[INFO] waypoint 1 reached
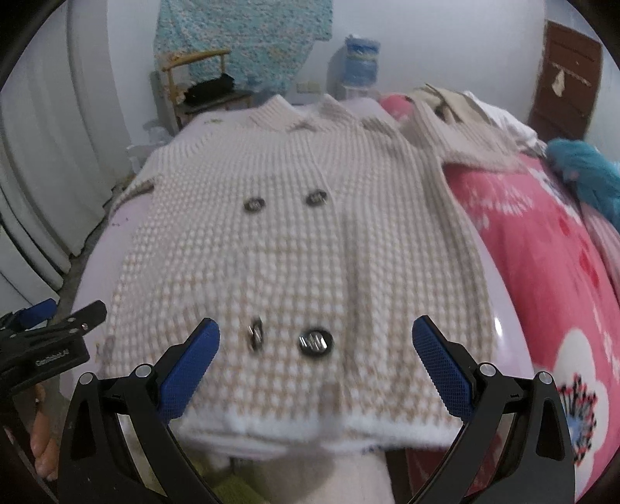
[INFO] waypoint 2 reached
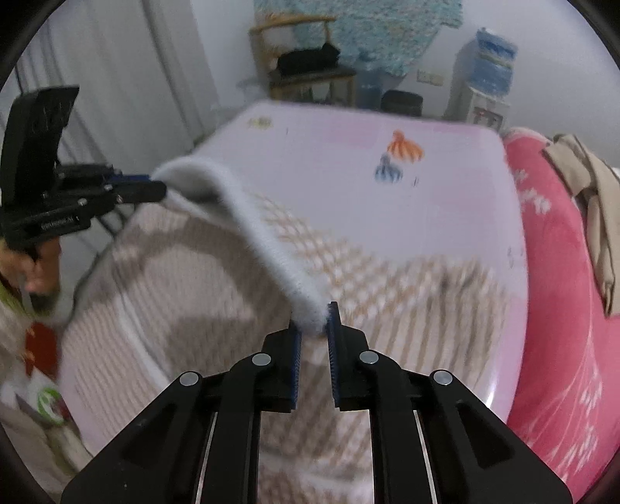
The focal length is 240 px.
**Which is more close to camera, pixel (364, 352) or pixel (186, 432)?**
pixel (186, 432)

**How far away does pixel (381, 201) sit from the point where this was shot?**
25.2 cm

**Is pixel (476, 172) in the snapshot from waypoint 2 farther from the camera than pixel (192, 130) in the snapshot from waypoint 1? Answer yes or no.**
no

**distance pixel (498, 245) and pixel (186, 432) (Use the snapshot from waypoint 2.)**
27.3 cm

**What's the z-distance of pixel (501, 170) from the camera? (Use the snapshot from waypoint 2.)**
24.1 cm

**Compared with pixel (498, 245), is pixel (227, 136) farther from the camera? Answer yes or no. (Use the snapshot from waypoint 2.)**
yes

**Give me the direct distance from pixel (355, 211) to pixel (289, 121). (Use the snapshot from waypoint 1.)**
32.5 cm

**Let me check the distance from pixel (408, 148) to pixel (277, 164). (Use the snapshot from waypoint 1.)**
22.2 cm

